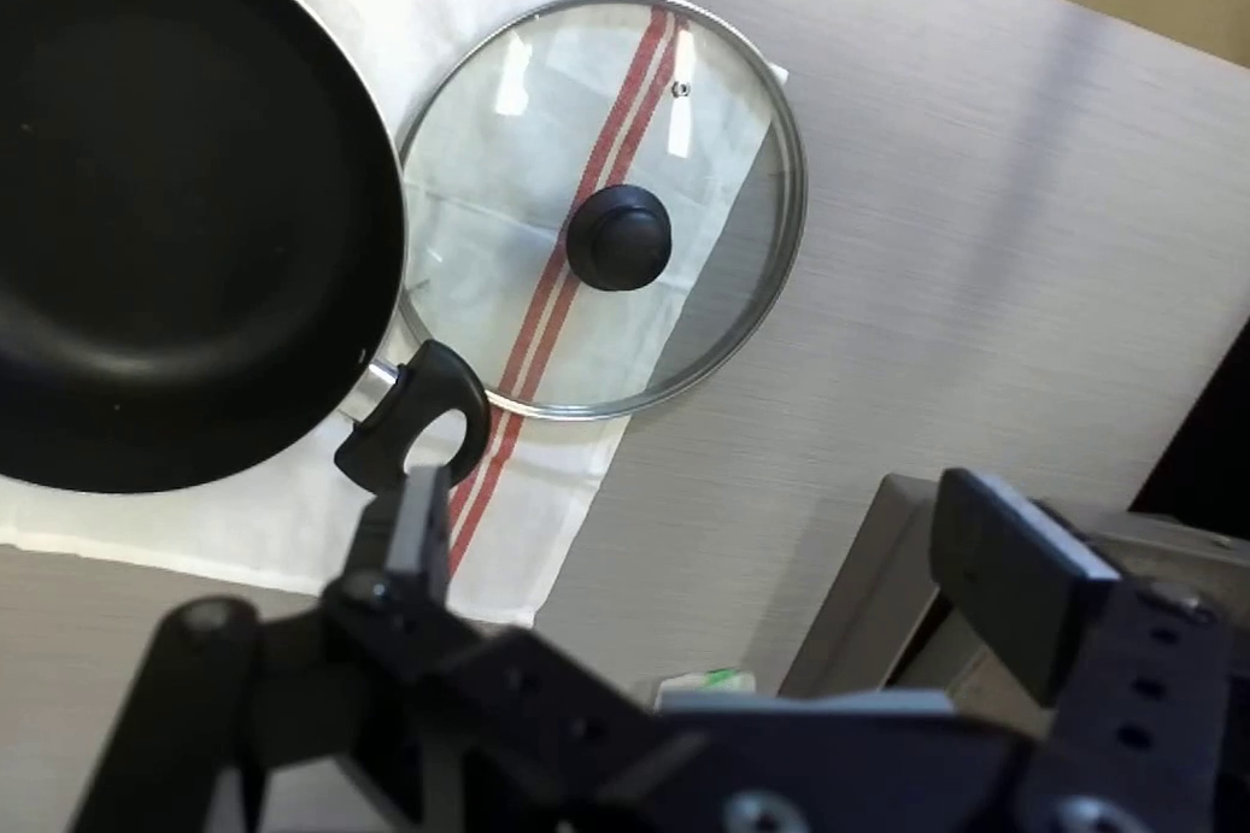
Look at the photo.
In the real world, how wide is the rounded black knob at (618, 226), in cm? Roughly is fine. 6 cm
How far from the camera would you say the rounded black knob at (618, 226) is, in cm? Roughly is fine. 46 cm
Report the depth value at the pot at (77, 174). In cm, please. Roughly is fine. 44 cm
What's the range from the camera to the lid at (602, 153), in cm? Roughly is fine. 49 cm
